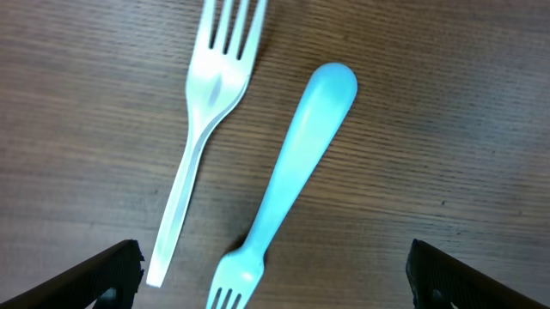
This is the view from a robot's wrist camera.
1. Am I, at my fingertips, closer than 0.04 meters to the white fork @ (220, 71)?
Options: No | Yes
No
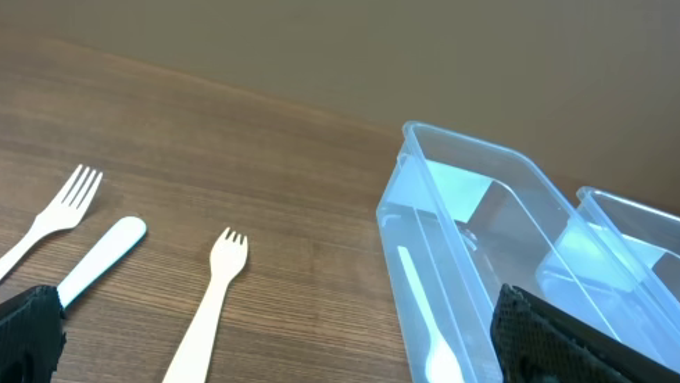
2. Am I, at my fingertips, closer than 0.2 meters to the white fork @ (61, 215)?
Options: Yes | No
No
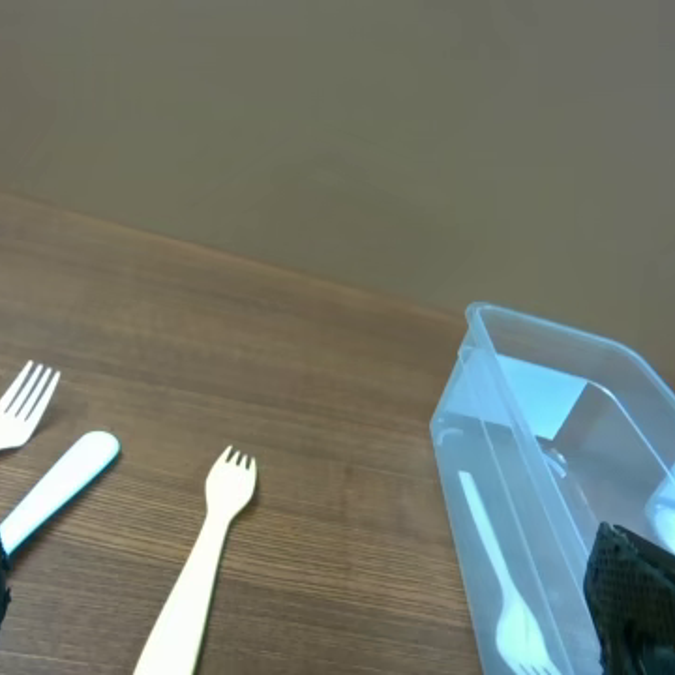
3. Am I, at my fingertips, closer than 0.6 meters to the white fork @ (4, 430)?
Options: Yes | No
Yes
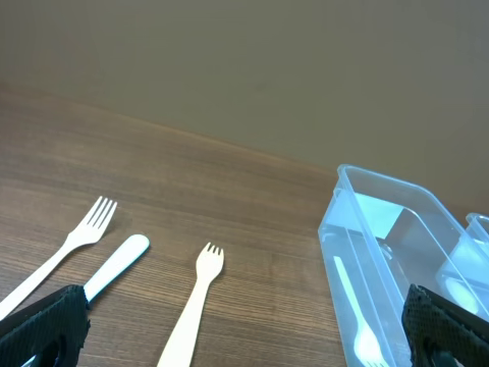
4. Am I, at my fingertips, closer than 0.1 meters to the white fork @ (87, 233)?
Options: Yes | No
No
